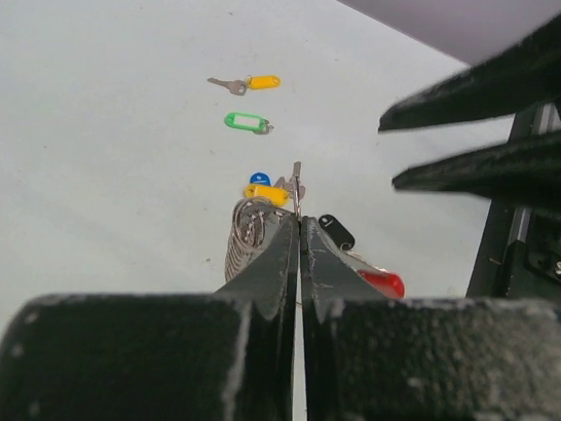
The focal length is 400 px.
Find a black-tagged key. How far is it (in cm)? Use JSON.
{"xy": [344, 240], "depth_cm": 43.0}
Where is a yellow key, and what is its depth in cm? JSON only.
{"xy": [277, 195], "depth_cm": 43.9}
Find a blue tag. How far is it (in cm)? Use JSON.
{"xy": [260, 179], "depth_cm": 45.2}
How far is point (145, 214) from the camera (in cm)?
40.2
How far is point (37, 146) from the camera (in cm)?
42.0
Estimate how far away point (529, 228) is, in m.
0.488
